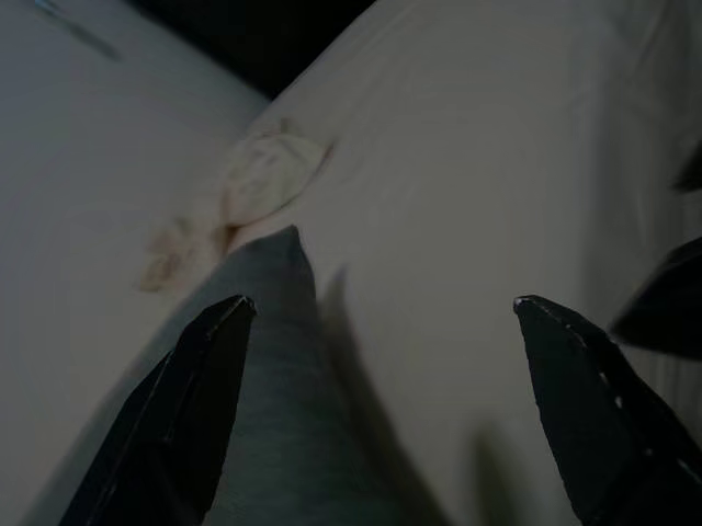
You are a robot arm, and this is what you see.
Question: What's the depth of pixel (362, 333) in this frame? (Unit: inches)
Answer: Maybe 11.6in.

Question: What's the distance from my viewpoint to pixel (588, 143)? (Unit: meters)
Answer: 0.302m.

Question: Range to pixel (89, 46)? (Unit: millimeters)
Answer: Depth: 933mm.

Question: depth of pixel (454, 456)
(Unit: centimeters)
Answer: The camera is 20.7cm from pixel (454, 456).

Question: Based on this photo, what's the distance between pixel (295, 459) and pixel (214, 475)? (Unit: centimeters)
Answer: Best guess: 10.6cm.

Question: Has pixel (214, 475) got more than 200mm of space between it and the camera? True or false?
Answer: false

